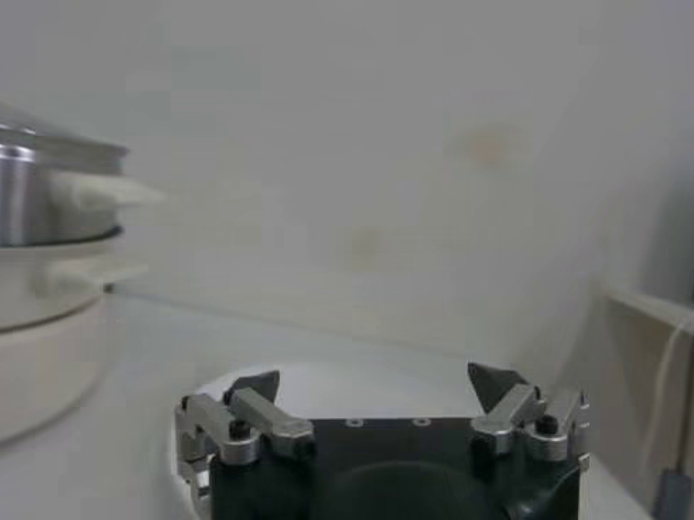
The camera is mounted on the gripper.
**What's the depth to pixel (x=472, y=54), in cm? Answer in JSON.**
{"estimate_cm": 67.0}

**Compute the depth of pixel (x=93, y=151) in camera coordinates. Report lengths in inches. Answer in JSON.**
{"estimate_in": 13.7}

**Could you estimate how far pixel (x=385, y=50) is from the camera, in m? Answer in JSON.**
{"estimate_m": 0.666}

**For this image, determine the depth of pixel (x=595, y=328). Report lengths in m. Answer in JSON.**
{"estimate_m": 0.730}

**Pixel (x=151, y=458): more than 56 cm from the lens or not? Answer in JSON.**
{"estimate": false}

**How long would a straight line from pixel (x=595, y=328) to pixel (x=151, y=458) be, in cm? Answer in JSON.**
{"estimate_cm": 66.4}

